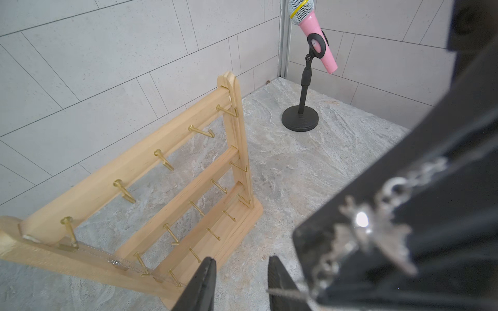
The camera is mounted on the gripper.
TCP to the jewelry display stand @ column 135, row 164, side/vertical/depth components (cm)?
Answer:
To bring the fingertips to the jewelry display stand @ column 135, row 164, the gripper must move 9.4 centimetres to the left, 1.8 centimetres up and 7.4 centimetres forward.
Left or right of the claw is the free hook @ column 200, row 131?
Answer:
Measured against the claw, the free hook @ column 200, row 131 lies left.
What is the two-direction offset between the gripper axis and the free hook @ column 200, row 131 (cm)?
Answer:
The alignment correction needed for the free hook @ column 200, row 131 in the gripper's own frame is 4.4 centimetres to the left and 3.3 centimetres up.
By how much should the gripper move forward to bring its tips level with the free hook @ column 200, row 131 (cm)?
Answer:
The fingertips would draw level with the free hook @ column 200, row 131 after a forward move of 11.5 centimetres.
